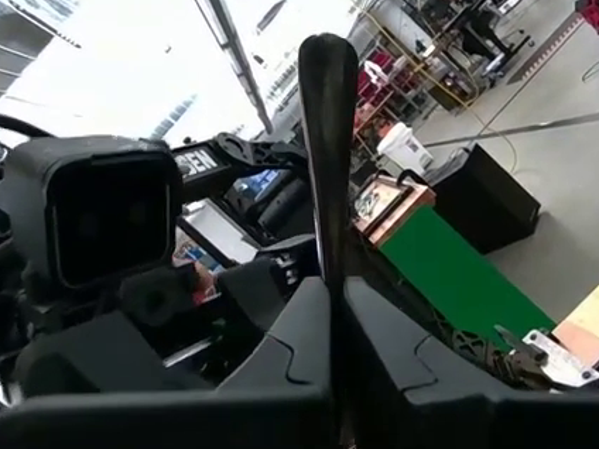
1. I wonder if the point at (444, 54) is further away from the camera than the point at (567, 300). Return a boolean.
True
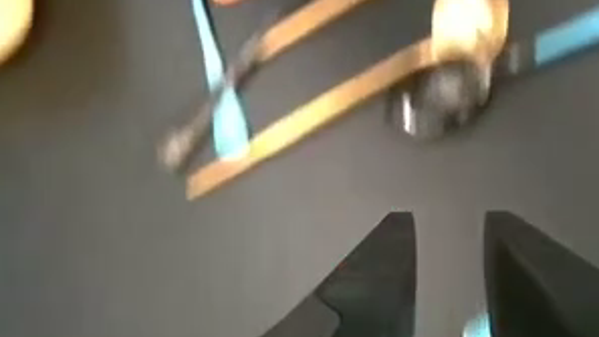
2. I wonder if the point at (390, 15) is further away from the camera than the point at (573, 166). Return a boolean.
True
